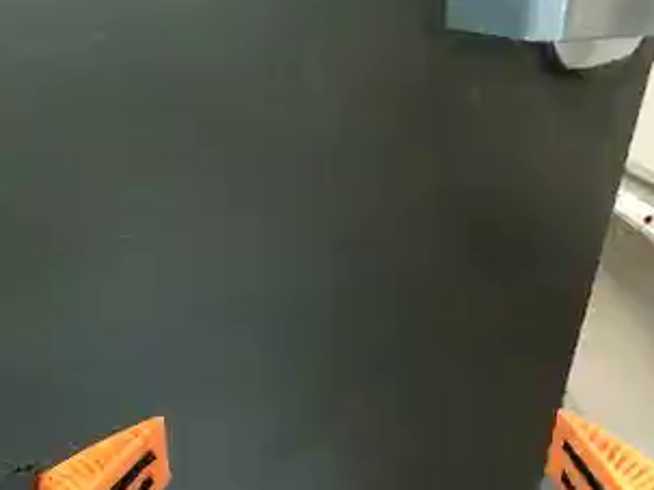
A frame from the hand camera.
**Question:** At what distance from the camera does the spot at pixel (145, 39) appear? Use millimetres. Just the number.
**Answer:** 225

**Question:** What is the depth value of the spot at pixel (191, 424)? Use millimetres. Just the number.
**Answer:** 302

**Question:** How much farther away does the spot at pixel (413, 167) sit than the spot at pixel (14, 87)? Use millimetres. Just the number.
**Answer:** 89

